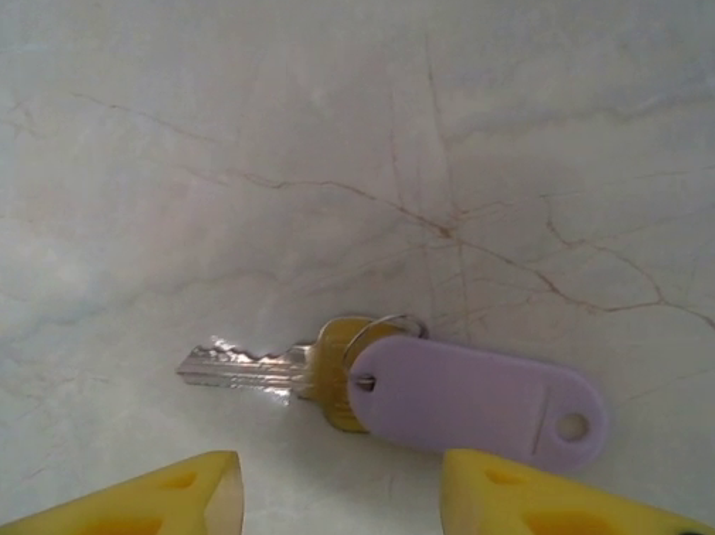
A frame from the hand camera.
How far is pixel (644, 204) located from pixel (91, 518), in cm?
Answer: 10.1 cm
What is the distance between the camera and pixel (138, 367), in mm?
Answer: 124 mm
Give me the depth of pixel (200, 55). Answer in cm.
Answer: 11.5 cm
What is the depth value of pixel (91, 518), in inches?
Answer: 2.7 in
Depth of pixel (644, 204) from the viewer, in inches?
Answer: 4.0 in
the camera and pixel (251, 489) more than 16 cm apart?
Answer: no
